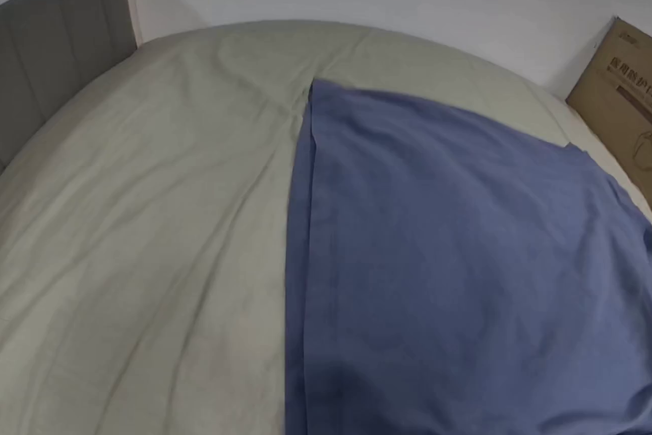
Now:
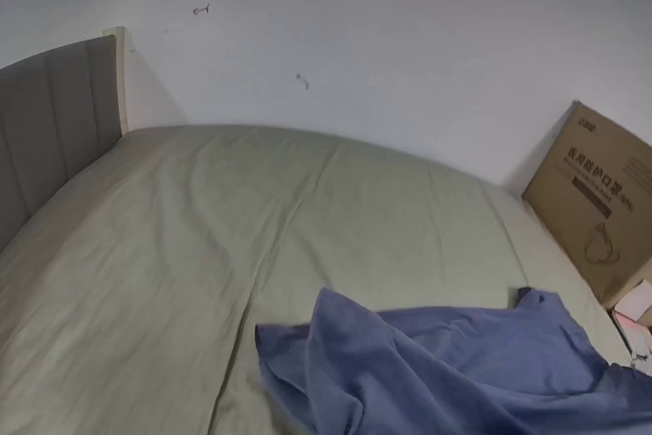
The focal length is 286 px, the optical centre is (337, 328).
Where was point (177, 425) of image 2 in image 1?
[197, 225]
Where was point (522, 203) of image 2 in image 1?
[566, 106]
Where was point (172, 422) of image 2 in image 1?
[191, 224]
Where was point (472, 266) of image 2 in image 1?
[525, 130]
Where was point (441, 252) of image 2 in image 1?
[493, 112]
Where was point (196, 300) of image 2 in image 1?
[228, 122]
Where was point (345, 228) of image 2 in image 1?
[389, 79]
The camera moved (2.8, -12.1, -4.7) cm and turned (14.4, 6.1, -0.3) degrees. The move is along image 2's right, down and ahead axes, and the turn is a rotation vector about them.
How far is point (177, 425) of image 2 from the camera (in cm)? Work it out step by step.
Same point in image 1: (197, 225)
Lens distortion: too large to triangulate
Estimated depth: about 23.6 cm
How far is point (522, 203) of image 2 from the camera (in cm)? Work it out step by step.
Same point in image 1: (566, 106)
Lens distortion: too large to triangulate
Estimated depth: about 89.0 cm
